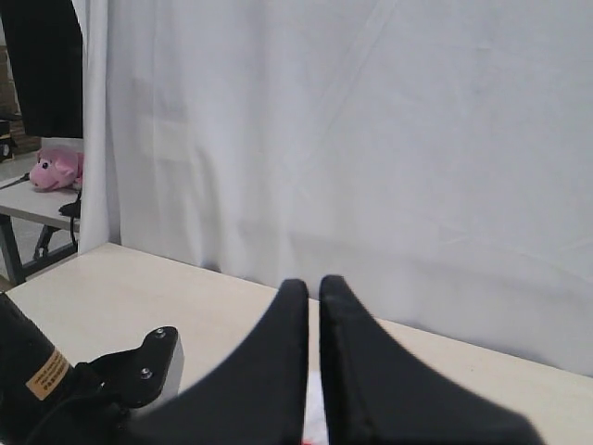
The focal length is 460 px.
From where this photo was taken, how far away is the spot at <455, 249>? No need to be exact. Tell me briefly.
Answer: About 699 mm from the camera.
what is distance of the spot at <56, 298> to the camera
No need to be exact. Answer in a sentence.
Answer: It's roughly 806 mm from the lens.
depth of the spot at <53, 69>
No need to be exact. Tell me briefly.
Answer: Estimated at 1094 mm.
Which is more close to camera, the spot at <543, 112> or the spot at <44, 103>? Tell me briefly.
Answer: The spot at <543, 112>.
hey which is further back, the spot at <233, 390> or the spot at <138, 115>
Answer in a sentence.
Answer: The spot at <138, 115> is the farther one.
